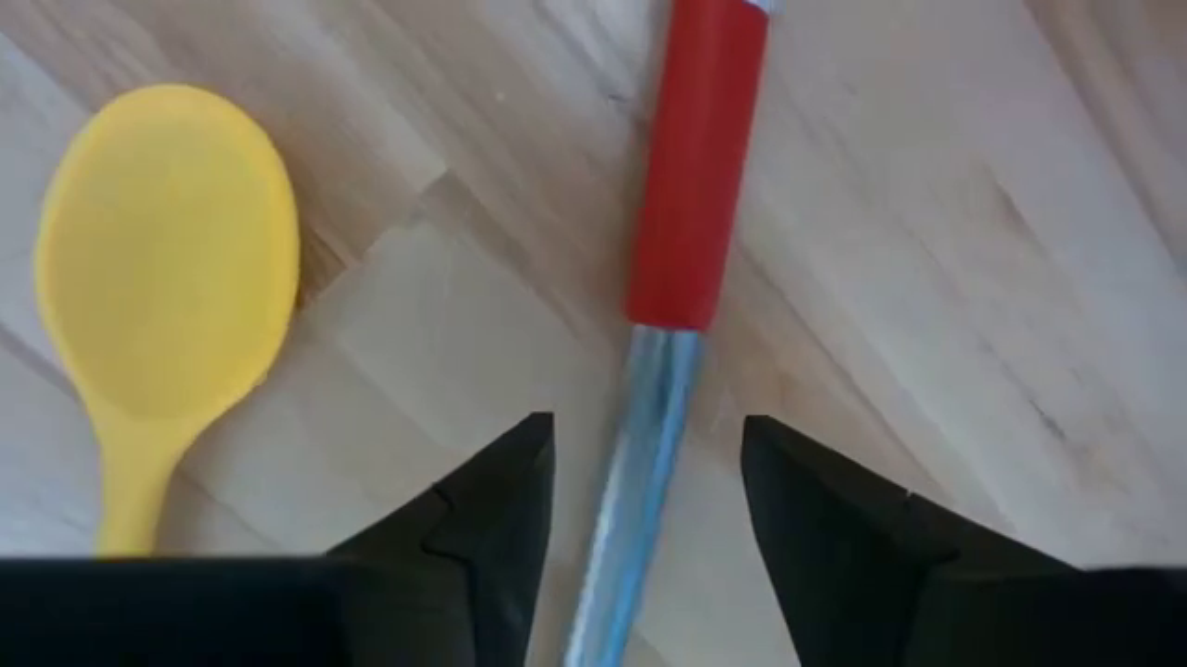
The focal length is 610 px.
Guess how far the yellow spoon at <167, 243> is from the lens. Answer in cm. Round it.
11 cm.

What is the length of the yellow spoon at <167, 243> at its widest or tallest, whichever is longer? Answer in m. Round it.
Roughly 0.07 m at its longest.

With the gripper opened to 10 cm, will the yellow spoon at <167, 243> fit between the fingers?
Yes.

